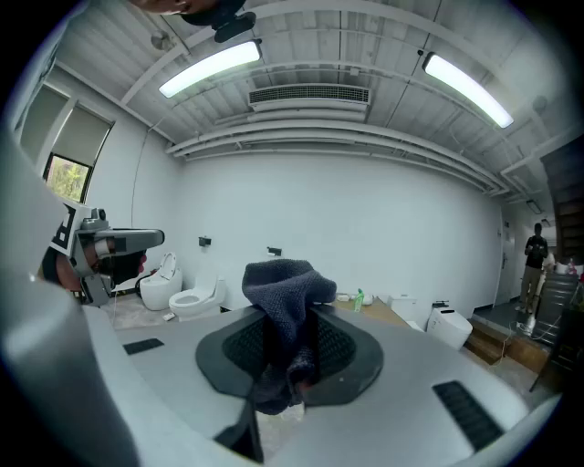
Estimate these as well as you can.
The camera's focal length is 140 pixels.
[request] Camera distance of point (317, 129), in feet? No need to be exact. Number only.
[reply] 5
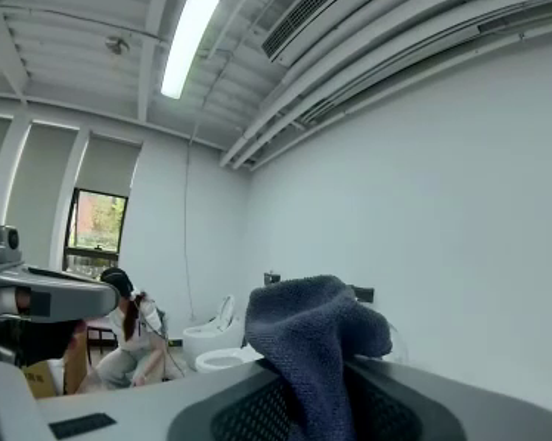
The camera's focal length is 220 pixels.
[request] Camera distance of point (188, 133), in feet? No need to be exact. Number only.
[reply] 9
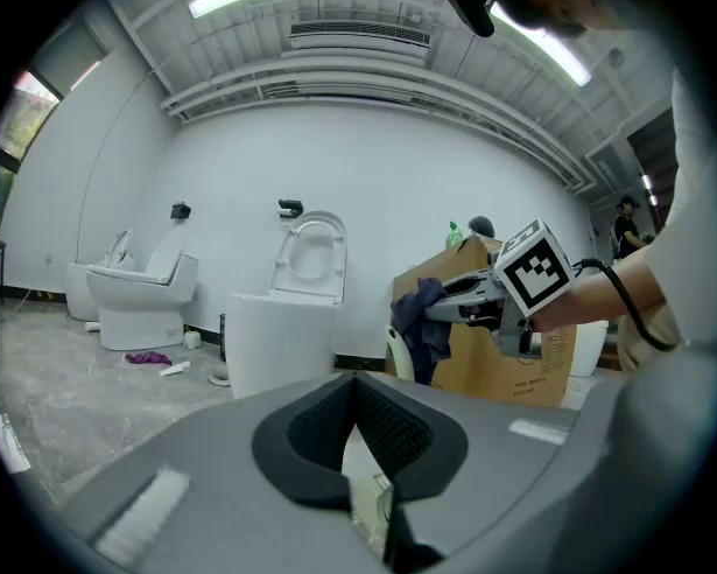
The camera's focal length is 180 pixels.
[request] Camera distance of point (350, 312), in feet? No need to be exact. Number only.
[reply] 4
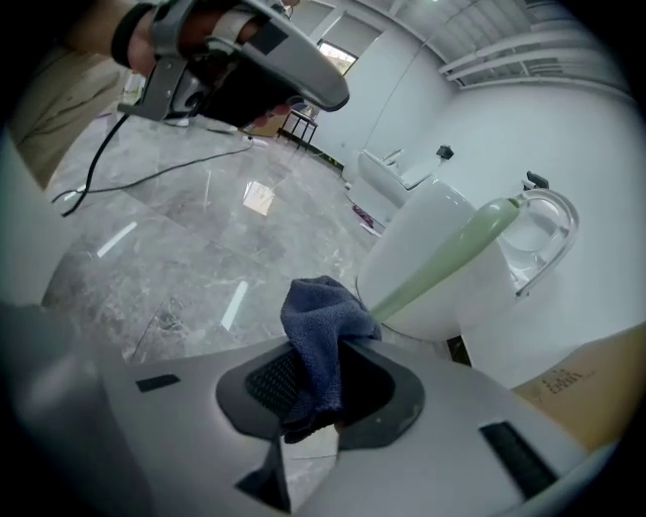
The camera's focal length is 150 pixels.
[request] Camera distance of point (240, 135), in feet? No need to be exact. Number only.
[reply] 3
